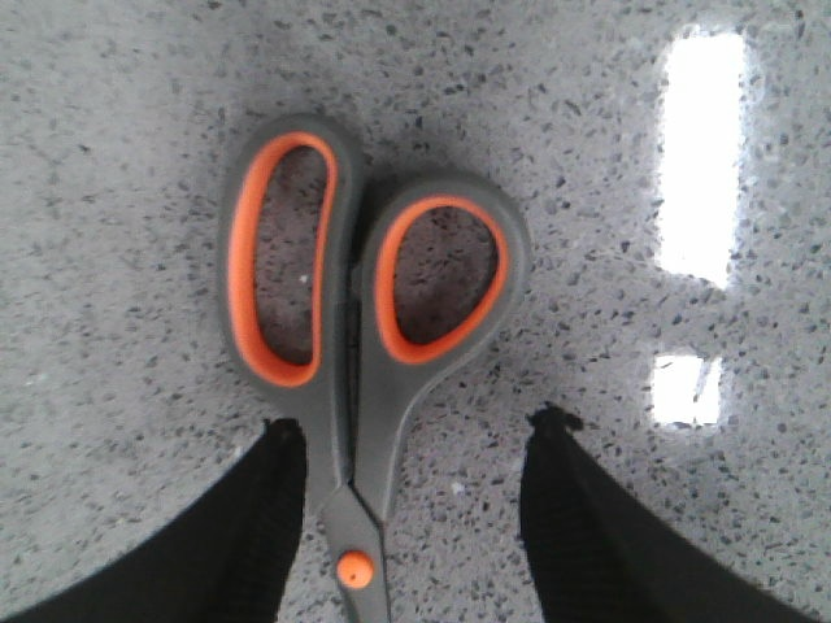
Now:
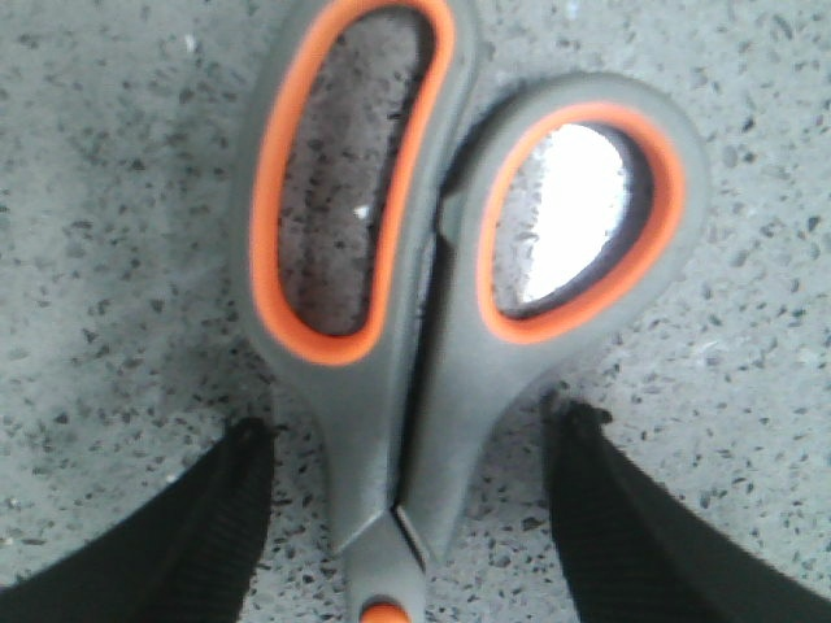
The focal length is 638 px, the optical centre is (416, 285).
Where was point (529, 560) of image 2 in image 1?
[460, 515]
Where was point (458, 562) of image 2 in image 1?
[410, 520]
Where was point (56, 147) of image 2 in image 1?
[112, 262]
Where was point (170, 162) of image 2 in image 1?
[180, 263]
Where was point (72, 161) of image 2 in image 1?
[123, 270]
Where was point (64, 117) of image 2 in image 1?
[114, 243]
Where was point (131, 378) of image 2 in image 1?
[178, 406]
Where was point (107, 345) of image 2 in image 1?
[159, 386]
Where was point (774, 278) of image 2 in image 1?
[603, 290]
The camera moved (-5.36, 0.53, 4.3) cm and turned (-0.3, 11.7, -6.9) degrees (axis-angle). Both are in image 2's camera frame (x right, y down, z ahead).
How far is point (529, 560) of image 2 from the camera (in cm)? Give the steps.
Match in image 1: (460, 515)
Lens distortion: small
With the camera's turn undone = (460, 515) rotated by (0.3, -11.7, 6.9) degrees = (301, 510)
Disparity in x = 301 − 529 = -228 px
Pixels from centre = 301 − 416 = -115 px
Depth = (focal length × move right − pixels from centre × move ahead) ÷ disparity = (638 × (-5.36) − (-115) × 4.3) ÷ (-228) = (-3419.68 − (-494.5)) ÷ (-228) = -2925.18 ÷ (-228) = 12.8 cm
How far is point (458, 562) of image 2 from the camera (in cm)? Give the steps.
Match in image 1: (410, 520)
Lens distortion: small
With the camera's turn undone = (410, 520) rotated by (0.3, -11.7, 6.9) degrees = (249, 512)
Disparity in x = 249 − 458 = -209 px
Pixels from centre = 249 − 416 = -167 px
Depth = (focal length × move right − pixels from centre × move ahead) ÷ disparity = (638 × (-5.36) − (-167) × 4.3) ÷ (-209) = (-3419.68 − (-718.1)) ÷ (-209) = -2701.58 ÷ (-209) = 12.9 cm
